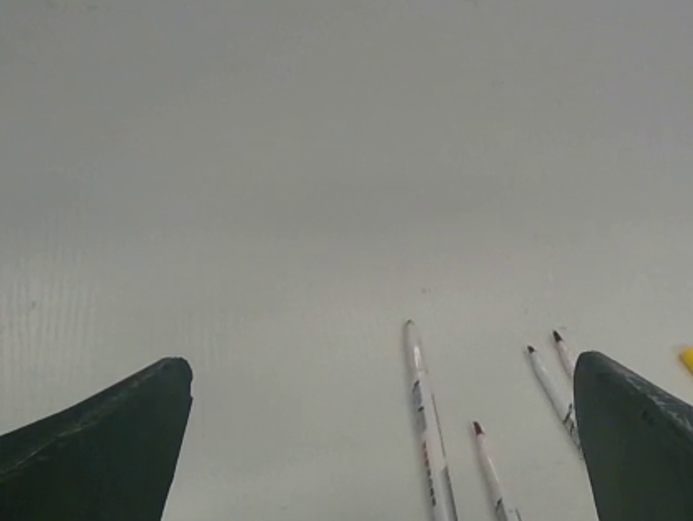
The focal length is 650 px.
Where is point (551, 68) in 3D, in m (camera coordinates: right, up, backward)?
(0.144, 0.135, -0.439)

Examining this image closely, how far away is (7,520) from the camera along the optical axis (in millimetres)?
85

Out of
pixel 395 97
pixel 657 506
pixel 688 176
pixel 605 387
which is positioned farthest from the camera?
pixel 688 176

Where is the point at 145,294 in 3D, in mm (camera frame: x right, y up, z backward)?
(-94, -16, -316)

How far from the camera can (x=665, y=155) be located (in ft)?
1.409

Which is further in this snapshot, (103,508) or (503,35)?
(503,35)

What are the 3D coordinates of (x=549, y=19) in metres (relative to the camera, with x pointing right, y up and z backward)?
(0.149, 0.178, -0.459)

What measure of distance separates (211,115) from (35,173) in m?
0.092

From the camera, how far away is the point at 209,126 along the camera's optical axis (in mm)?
361

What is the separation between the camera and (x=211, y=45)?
0.384 m

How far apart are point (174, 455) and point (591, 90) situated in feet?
1.303

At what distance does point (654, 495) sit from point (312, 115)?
0.314 m

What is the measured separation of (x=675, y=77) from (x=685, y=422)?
45.2 centimetres

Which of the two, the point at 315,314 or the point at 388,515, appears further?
the point at 315,314

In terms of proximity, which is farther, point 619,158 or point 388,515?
point 619,158

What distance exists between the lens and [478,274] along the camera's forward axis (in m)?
0.358

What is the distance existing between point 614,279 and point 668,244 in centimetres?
5.5

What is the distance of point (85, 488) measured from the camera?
105mm

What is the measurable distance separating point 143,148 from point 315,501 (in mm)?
198

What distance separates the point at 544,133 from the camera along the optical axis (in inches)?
16.23

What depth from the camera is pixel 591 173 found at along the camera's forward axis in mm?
408

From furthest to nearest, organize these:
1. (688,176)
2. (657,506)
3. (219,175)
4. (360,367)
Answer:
1. (688,176)
2. (219,175)
3. (360,367)
4. (657,506)

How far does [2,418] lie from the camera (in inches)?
11.11
